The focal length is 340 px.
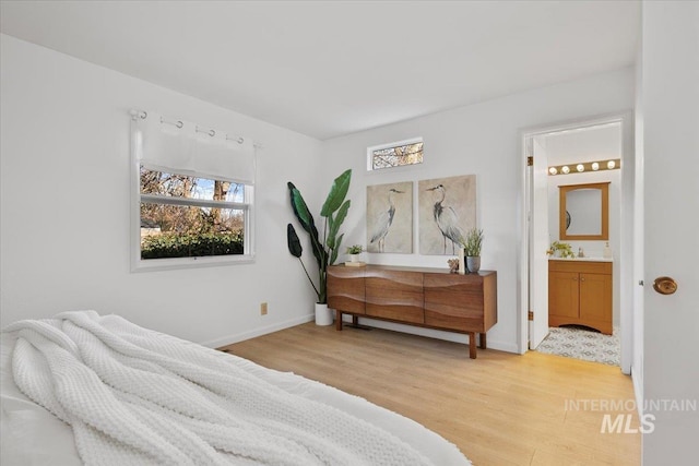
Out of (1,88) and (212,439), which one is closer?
(212,439)

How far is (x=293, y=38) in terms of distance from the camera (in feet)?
7.54

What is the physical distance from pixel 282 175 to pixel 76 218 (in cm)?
208

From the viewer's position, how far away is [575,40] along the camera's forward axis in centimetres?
233

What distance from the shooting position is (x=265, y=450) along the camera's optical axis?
2.35 ft

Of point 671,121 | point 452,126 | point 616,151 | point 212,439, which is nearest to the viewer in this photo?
point 212,439

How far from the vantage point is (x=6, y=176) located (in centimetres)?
218

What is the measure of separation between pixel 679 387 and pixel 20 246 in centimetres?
358

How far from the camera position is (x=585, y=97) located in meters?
2.90

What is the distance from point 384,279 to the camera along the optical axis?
3535mm

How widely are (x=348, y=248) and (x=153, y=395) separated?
11.0 feet

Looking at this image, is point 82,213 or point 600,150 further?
point 600,150

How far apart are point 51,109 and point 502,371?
3924 mm

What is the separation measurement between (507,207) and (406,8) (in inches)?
80.3

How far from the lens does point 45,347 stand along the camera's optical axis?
4.19 feet

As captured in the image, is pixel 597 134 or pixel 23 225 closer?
pixel 23 225

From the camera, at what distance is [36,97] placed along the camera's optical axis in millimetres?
2312

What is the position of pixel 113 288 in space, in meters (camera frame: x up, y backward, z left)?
(-0.44, -2.66, 1.86)

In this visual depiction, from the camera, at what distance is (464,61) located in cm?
260

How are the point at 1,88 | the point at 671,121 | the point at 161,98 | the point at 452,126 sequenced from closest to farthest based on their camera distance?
the point at 671,121, the point at 1,88, the point at 161,98, the point at 452,126

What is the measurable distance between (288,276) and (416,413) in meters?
2.40

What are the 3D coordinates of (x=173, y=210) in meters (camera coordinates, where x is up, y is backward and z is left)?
(0.21, -3.12, 1.63)

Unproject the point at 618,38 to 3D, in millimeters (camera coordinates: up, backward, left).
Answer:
(1332, -2311, -1845)
